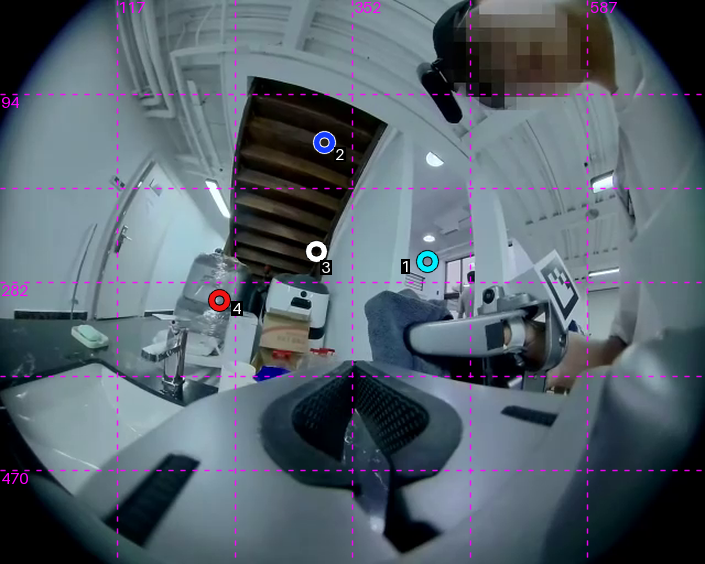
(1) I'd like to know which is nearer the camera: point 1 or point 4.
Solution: point 4
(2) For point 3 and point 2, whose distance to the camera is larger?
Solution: point 3
